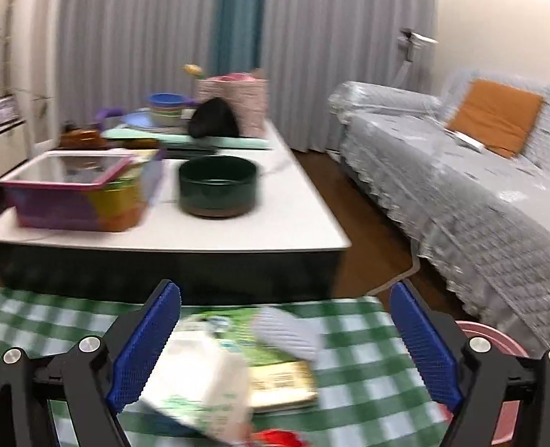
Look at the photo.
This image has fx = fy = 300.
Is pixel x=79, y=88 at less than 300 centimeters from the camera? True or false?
True.
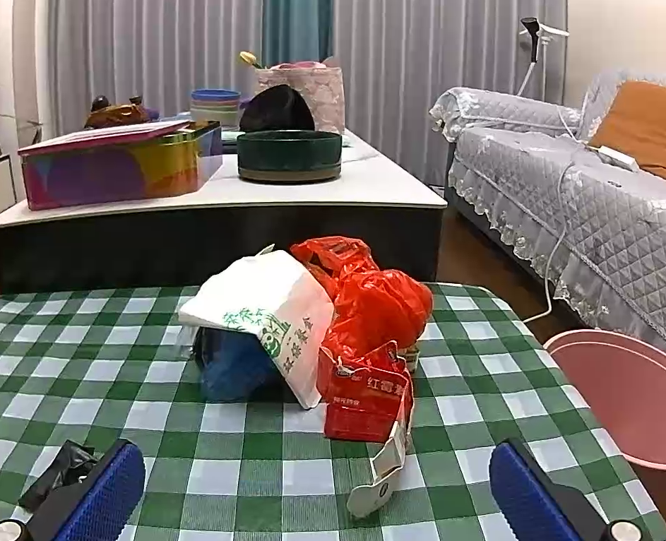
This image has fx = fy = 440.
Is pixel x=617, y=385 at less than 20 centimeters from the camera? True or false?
False.
